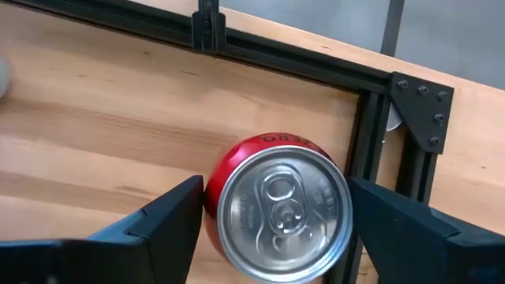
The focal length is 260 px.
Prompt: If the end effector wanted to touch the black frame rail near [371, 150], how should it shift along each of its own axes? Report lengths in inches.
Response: Shift 3.5 in right, 1.1 in down and 4.4 in forward.

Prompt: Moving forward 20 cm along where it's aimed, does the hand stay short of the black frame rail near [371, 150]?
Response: no

